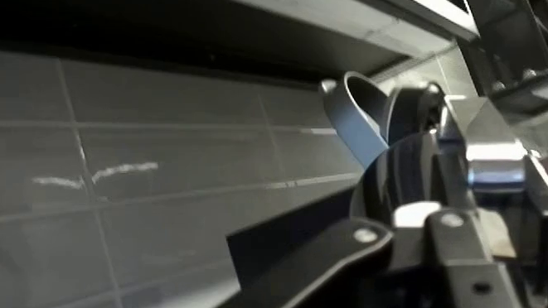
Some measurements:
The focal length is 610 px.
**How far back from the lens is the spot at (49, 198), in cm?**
The depth is 70.9 centimetres.

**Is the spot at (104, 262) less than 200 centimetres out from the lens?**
Yes

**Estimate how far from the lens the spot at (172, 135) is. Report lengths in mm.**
I'd estimate 908 millimetres.

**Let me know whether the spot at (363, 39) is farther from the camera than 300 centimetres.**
No

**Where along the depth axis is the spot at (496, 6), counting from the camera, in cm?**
275.8 centimetres, roughly.

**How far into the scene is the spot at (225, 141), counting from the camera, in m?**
The camera is 1.008 metres from the spot at (225, 141).

